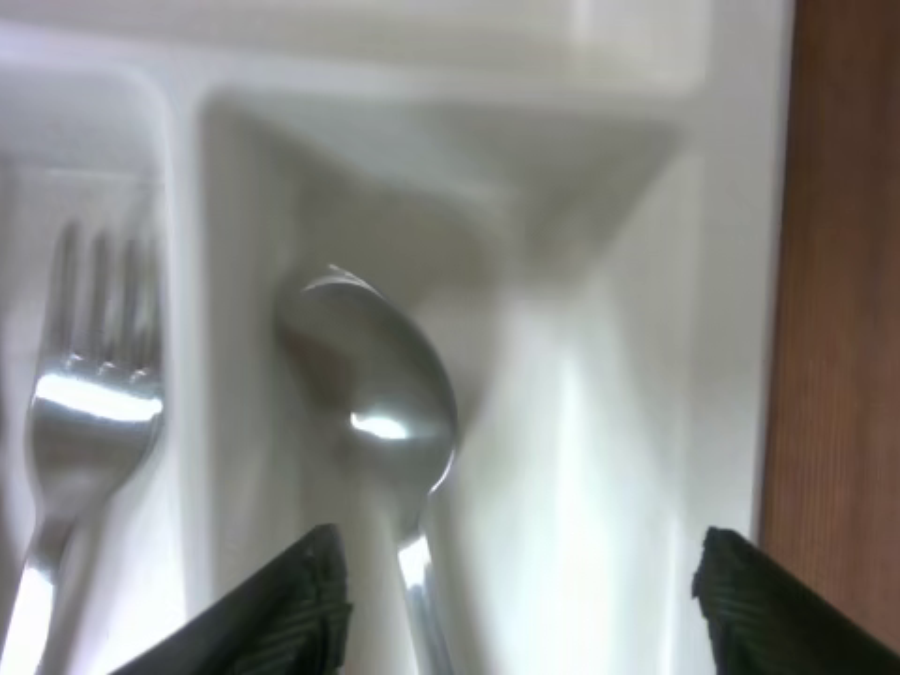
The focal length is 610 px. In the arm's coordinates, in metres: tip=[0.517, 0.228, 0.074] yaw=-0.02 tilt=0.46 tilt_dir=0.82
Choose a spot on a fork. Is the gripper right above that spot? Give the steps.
Fork: pixel (98, 385)
Going straight down, the gripper lands at: (431, 434)
Offset right in the picture: about -0.080 m
Offset up in the picture: about 0.016 m
Picture right, in the arm's axes = (cos(yaw), sin(yaw)) = (cos(-0.02), sin(-0.02)) = (1.000, -0.020)
Picture up, in the arm's axes = (-sin(yaw), cos(yaw)) = (0.020, 1.000)
Move = offset right * picture right + offset up * picture up = -0.080 * (1.000, -0.020) + 0.016 * (0.020, 1.000) = (-0.080, 0.018) m
Target = tip + move = (0.517, 0.228) + (-0.080, 0.018) = (0.437, 0.246) m
Distance to move = sqrt((-0.080)^2 + 0.018^2) = 0.082 m
Lined up (within 0.02 m)? 0.082 >= 0.02, so no
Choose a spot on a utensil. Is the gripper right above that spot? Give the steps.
Utensil: pixel (360, 347)
Going straight down, the gripper lands at: (431, 434)
Offset right in the picture: about -0.018 m
Offset up in the picture: about 0.025 m
Picture right, in the arm's axes = (cos(yaw), sin(yaw)) = (cos(-0.02), sin(-0.02)) = (1.000, -0.020)
Picture up, in the arm's axes = (-sin(yaw), cos(yaw)) = (0.020, 1.000)
Move = offset right * picture right + offset up * picture up = -0.018 * (1.000, -0.020) + 0.025 * (0.020, 1.000) = (-0.017, 0.025) m
Target = tip + move = (0.517, 0.228) + (-0.017, 0.025) = (0.500, 0.253) m
Distance to move = sqrt((-0.017)^2 + 0.025^2) = 0.030 m
Lined up (within 0.02 m)? 0.030 >= 0.02, so no
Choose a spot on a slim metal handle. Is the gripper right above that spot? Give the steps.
Slim metal handle: pixel (432, 625)
Going straight down, the gripper lands at: (431, 434)
Offset right in the picture: about 0.000 m
Offset up in the picture: about -0.057 m
Picture right, in the arm's axes = (cos(yaw), sin(yaw)) = (cos(-0.02), sin(-0.02)) = (1.000, -0.020)
Picture up, in the arm's axes = (-sin(yaw), cos(yaw)) = (0.020, 1.000)
Move = offset right * picture right + offset up * picture up = 0.000 * (1.000, -0.020) + (-0.057) * (0.020, 1.000) = (-0.001, -0.057) m
Target = tip + move = (0.517, 0.228) + (-0.001, -0.057) = (0.516, 0.171) m
Distance to move = sqrt((-0.001)^2 + (-0.057)^2) = 0.057 m
Lined up (within 0.02 m)? 0.057 >= 0.02, so no
